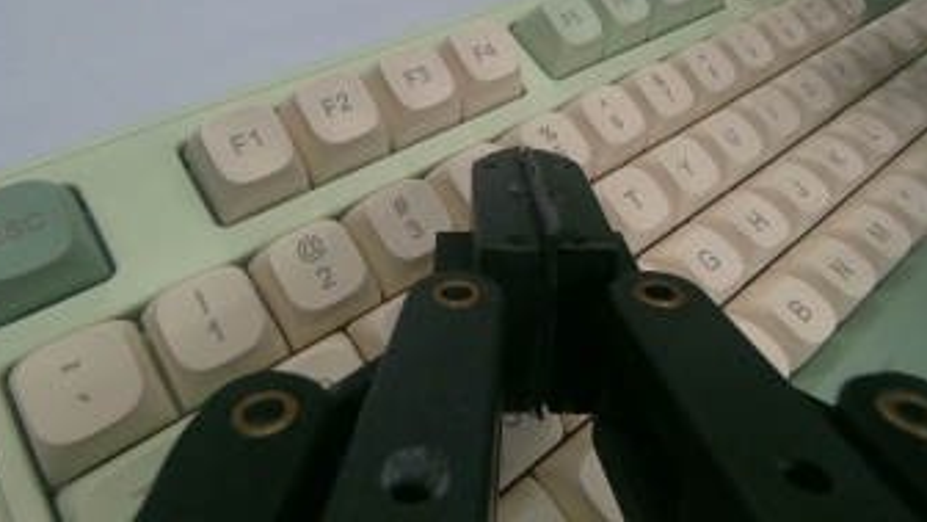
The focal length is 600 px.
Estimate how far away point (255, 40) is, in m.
0.176
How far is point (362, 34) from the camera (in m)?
0.186
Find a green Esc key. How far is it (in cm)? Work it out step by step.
Location: (26, 241)
Opposite edges: (1, 189), (48, 301)
Size in the image = sqrt((48 - 1)**2 + (301 - 189)**2) = 121 px
Actual size ~ 1.9 cm
Distance from the camera = focal length * actual size / size in the image = 600 * 1.9 / 121 = 9.4 cm
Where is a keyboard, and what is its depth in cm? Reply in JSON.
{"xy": [784, 117], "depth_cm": 15.6}
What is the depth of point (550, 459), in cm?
9.9
